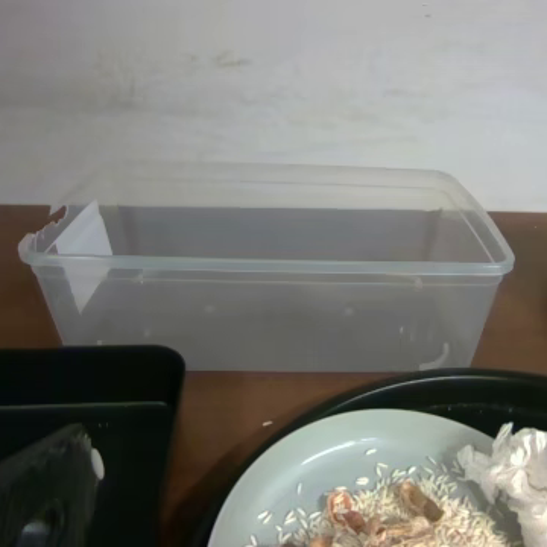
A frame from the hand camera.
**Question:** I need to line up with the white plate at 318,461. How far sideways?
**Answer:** 11 mm left, approximately.

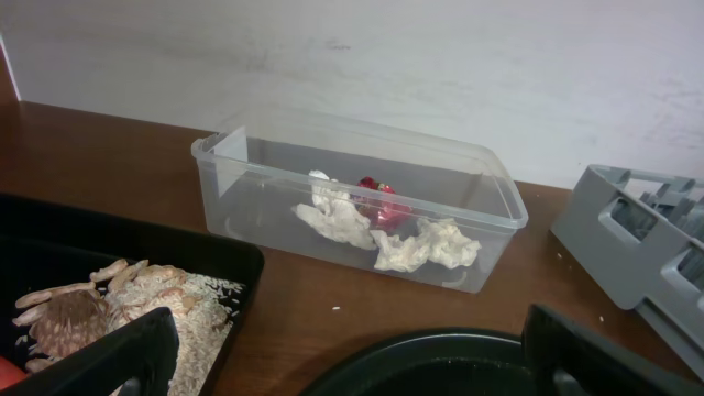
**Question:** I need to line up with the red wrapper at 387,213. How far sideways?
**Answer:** 30 mm right, approximately.

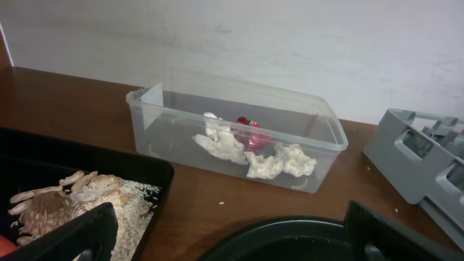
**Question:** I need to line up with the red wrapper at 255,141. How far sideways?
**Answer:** 30 mm right, approximately.

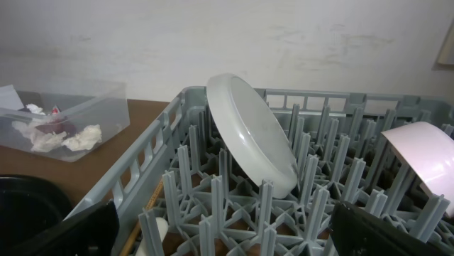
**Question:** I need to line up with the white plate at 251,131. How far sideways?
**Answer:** 27 mm right, approximately.

